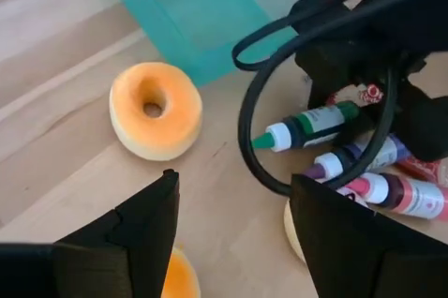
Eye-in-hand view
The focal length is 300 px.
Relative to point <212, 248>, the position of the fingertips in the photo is higher.
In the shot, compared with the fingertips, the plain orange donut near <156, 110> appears higher.
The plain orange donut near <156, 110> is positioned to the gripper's left.
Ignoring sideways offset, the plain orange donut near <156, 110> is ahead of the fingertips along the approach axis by 18 cm.
